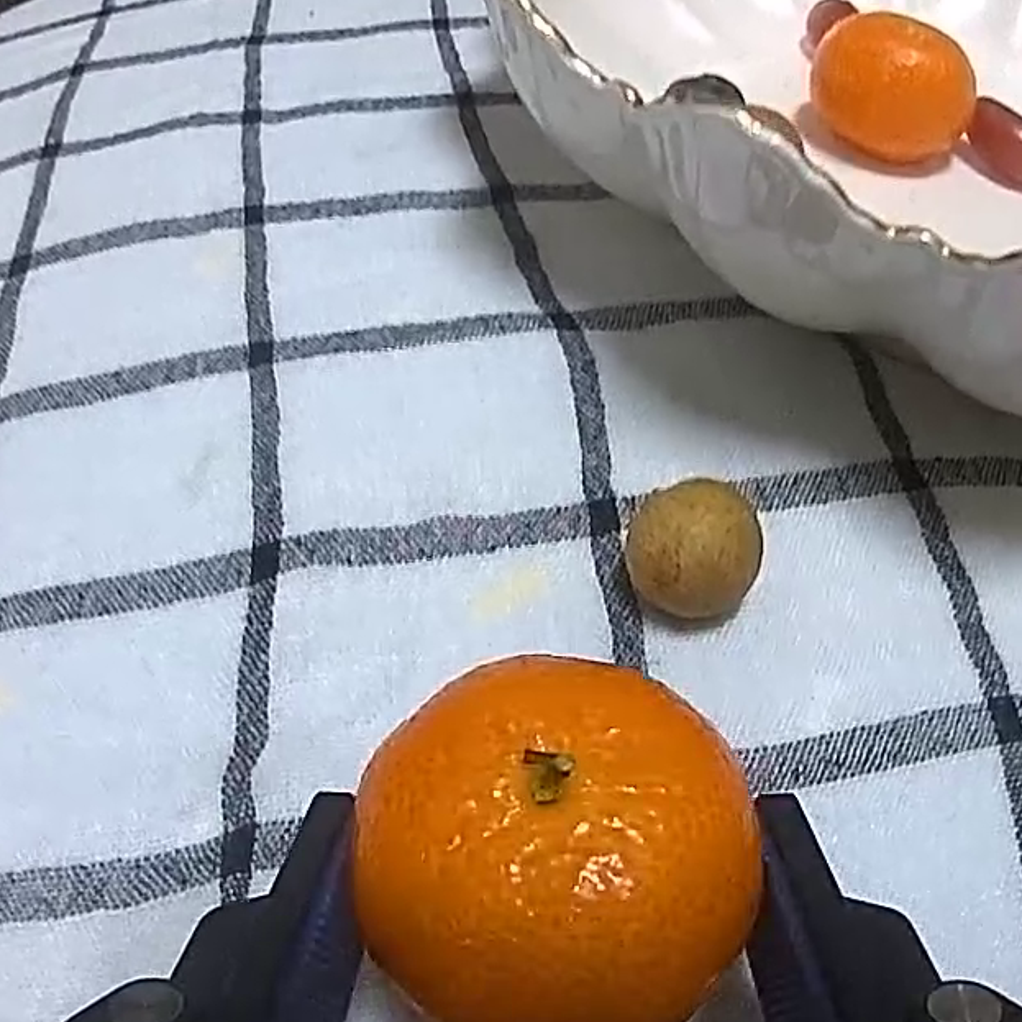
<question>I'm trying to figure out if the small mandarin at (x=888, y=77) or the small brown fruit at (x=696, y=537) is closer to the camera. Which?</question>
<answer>small brown fruit</answer>
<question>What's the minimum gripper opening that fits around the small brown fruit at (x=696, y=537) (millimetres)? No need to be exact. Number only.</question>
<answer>22</answer>
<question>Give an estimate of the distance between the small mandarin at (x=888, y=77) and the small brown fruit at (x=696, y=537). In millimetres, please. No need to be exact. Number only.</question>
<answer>151</answer>
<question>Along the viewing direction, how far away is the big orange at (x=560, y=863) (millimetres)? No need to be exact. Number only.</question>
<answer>92</answer>
